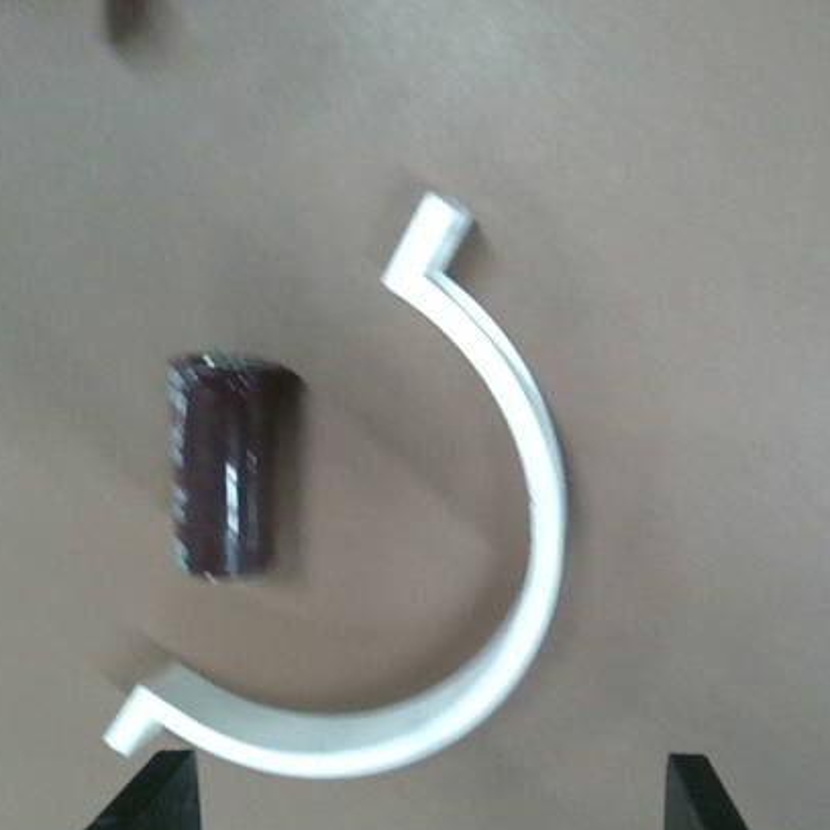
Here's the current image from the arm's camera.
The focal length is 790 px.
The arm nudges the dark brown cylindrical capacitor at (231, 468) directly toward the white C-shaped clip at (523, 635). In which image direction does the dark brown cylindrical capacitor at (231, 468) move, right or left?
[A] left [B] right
[B]
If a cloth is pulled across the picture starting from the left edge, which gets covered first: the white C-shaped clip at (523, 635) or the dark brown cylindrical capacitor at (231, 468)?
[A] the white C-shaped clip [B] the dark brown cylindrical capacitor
[B]
